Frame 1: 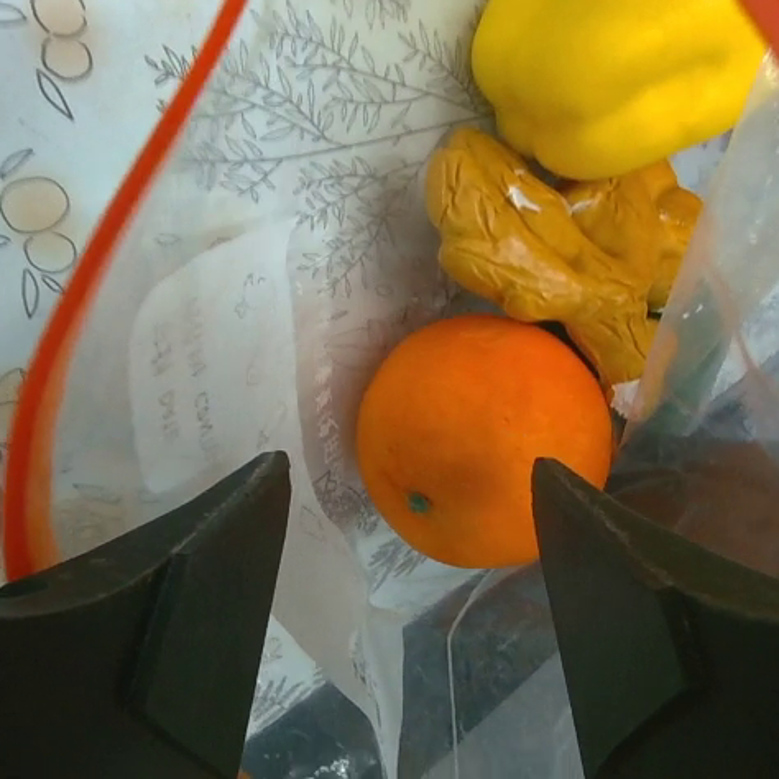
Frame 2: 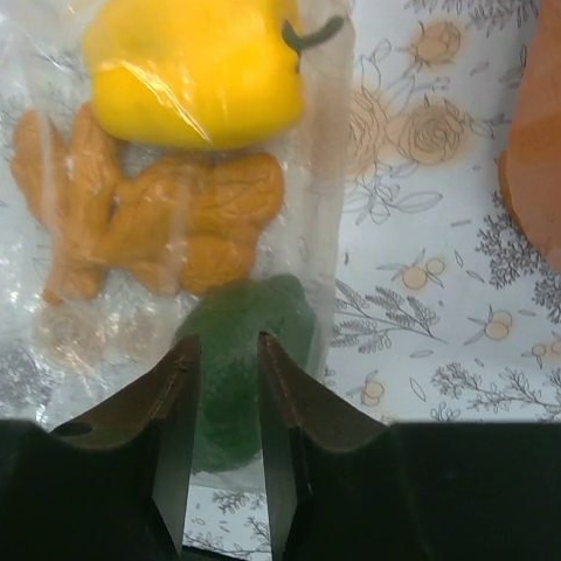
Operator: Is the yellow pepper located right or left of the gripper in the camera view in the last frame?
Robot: left
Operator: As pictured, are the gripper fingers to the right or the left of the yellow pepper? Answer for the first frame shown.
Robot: left
